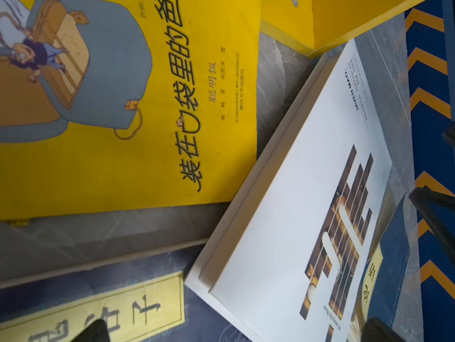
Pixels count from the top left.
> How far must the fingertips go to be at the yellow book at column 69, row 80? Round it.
About 13 centimeters from the yellow book at column 69, row 80.
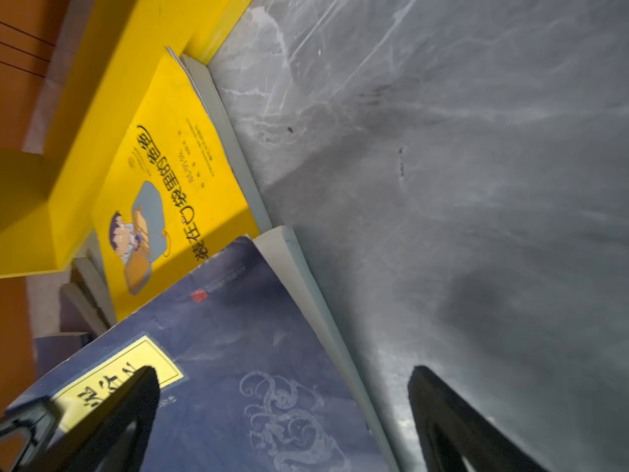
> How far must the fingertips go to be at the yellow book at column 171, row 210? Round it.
About 16 centimeters from the yellow book at column 171, row 210.
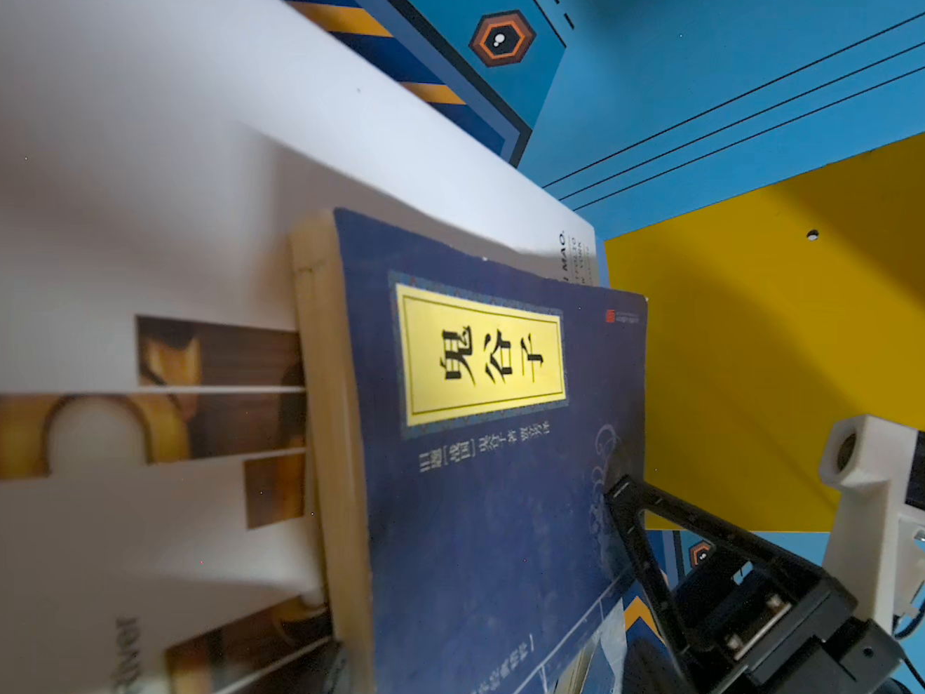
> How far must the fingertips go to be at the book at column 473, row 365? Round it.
About 7 centimeters from the book at column 473, row 365.
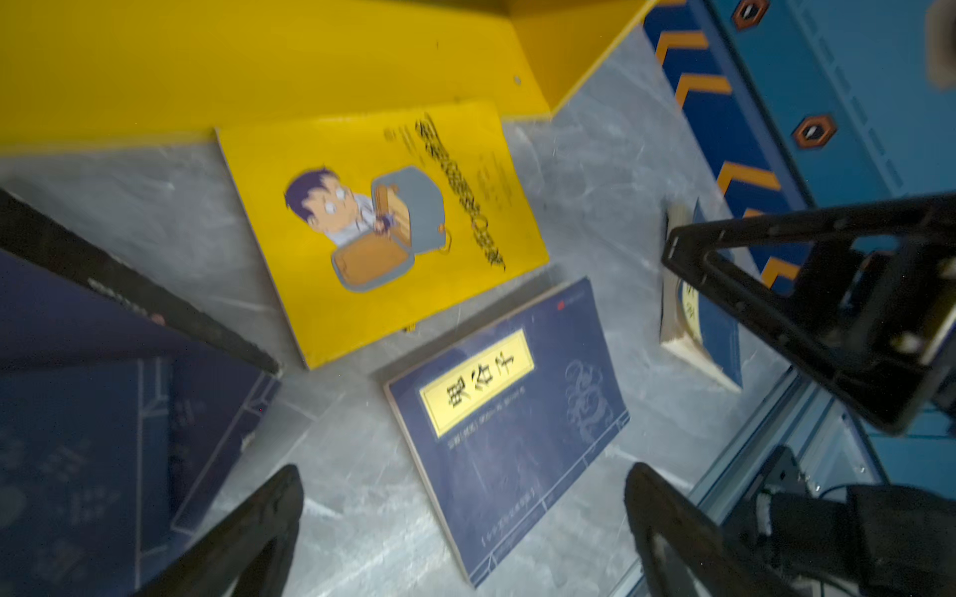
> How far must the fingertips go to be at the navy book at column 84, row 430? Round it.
About 15 centimeters from the navy book at column 84, row 430.
